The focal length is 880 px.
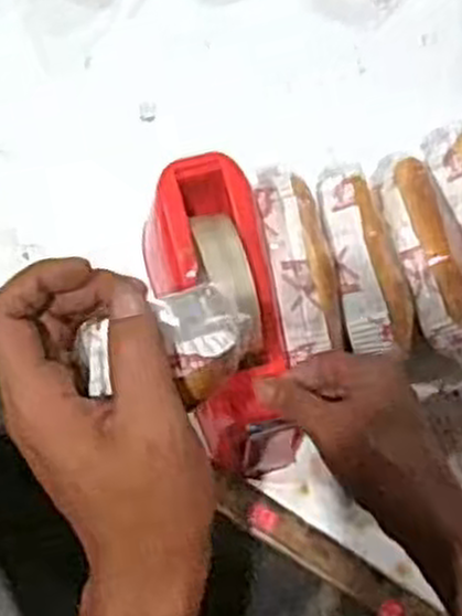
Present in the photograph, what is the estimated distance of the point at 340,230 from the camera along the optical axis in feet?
2.06

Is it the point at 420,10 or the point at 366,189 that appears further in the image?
the point at 420,10

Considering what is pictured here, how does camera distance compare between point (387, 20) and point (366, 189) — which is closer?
point (366, 189)

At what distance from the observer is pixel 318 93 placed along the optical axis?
0.72m

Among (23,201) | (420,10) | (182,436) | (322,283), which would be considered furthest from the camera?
(420,10)

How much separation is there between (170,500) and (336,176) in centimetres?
36.0

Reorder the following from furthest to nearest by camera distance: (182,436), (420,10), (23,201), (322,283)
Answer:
(420,10) → (23,201) → (322,283) → (182,436)

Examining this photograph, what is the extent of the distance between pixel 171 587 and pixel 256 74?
1.580 ft

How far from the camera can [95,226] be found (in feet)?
2.20

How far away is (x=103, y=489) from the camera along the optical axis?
327mm

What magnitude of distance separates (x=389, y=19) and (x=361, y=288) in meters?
0.26

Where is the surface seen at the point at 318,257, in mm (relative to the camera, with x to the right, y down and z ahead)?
(58, -35, 611)

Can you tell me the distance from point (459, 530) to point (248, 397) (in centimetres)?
14.1

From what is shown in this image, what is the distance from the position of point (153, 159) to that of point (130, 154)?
0.063 feet

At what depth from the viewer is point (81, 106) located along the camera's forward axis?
696mm

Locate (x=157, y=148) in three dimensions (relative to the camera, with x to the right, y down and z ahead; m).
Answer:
(-0.059, -0.127, 0.693)

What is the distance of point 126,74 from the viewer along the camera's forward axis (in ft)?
2.30

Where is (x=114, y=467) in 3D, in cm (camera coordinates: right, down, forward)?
(-4.3, 5.7, 32.3)

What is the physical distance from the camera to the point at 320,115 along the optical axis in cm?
71.1

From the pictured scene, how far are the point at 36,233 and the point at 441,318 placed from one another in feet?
0.98

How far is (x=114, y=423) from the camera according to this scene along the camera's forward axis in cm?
32.4

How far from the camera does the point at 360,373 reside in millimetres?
525

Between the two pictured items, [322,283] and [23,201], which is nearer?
[322,283]
